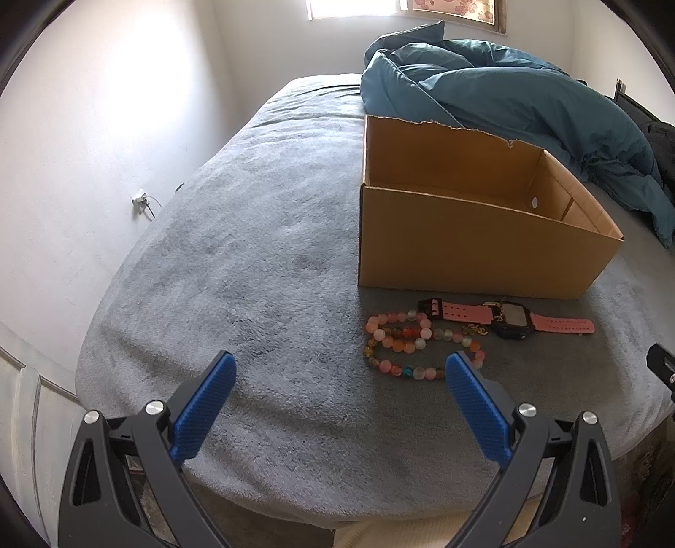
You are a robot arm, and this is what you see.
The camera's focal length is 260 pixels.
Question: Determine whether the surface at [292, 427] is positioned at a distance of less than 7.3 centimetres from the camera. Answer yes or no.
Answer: No

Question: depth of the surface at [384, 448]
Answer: 16.4 centimetres

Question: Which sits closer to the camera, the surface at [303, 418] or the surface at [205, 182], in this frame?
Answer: The surface at [303, 418]

